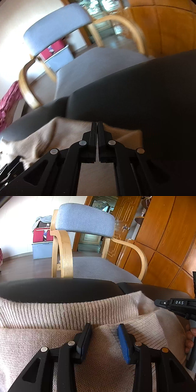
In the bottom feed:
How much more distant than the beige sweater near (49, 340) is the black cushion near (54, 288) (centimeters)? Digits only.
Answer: 10.8
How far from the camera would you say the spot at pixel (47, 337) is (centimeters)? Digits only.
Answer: 8.6
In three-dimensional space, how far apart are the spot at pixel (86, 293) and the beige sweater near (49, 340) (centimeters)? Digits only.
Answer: 13.5
